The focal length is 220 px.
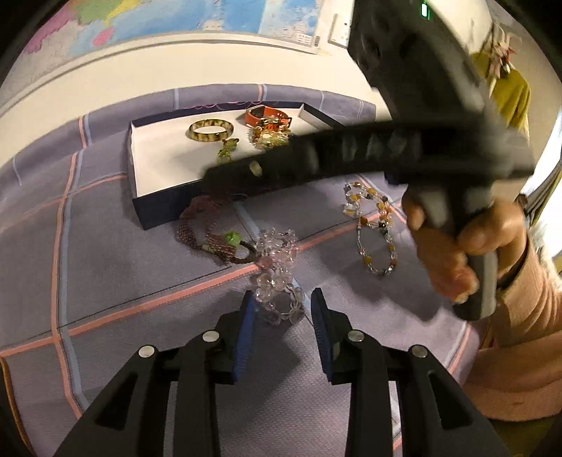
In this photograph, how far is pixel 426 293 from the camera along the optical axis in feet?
0.523

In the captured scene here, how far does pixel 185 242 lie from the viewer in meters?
0.146

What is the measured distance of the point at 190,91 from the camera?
28.3 cm

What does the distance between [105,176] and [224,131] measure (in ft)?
0.505

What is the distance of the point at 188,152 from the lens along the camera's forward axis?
216 mm

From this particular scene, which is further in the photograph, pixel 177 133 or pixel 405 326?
pixel 177 133

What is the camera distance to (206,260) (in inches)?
5.52

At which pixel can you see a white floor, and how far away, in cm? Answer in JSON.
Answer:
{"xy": [159, 165], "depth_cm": 19.3}

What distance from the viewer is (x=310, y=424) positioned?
0.086 m

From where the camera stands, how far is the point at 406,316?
142 millimetres

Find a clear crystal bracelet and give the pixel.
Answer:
(277,281)

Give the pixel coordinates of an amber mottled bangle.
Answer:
(210, 130)

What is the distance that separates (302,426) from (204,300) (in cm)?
9.5

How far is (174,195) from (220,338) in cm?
10.9

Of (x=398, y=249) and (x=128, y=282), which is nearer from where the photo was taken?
(x=128, y=282)

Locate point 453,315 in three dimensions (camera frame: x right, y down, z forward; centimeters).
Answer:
(16.2, 6.9, 14.6)

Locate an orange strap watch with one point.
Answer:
[267, 118]

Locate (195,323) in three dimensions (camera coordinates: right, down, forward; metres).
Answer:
(-0.051, 0.047, 0.112)

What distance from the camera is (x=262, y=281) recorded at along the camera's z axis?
13.7 centimetres

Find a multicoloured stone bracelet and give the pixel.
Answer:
(374, 229)

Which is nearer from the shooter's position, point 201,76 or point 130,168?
point 130,168

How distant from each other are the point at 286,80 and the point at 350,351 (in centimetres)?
50.1

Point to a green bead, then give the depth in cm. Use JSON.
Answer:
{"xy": [232, 239], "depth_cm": 14.8}
